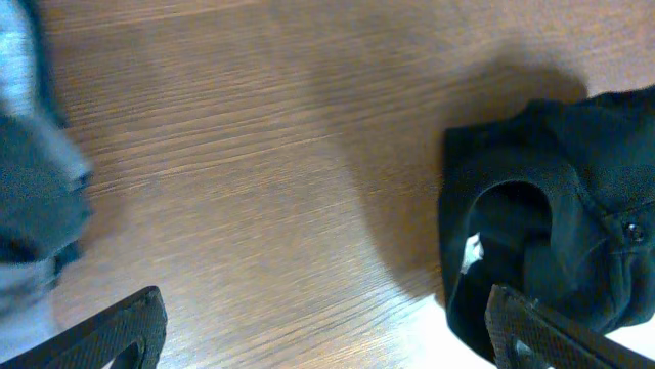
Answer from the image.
In camera coordinates, the surface at 622,226 has a depth of 8.6 in.
The distance from the camera to the surface at 546,276 is 9.2 in.
Along the camera's viewing axis, the surface at 360,332 is 11.2 in out.
The surface at 100,247 is at a depth of 9.2 in.
Going straight from the surface at 360,332 to the surface at 100,247 covers 8.4 in.
The photo places the surface at 402,332 at a depth of 11.6 in.
The distance of the surface at 402,332 from the surface at 321,207 is about 5.4 in.
Seen from the camera, the surface at 321,207 lies at a depth of 10.4 in.
